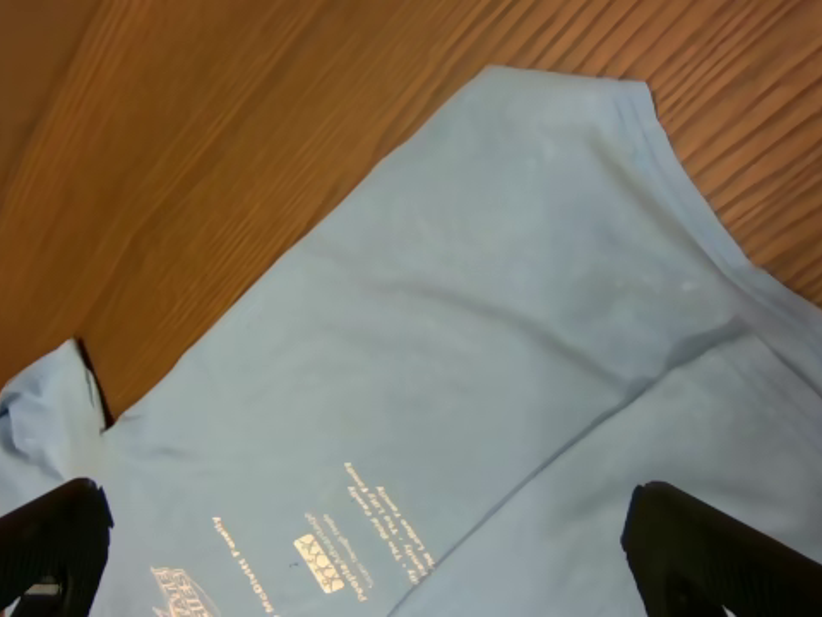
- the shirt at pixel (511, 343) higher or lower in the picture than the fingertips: higher
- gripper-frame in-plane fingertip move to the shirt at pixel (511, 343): right by 7.7 cm, then down by 7.2 cm
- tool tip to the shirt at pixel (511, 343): 22.0 cm
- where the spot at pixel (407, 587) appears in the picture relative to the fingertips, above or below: below
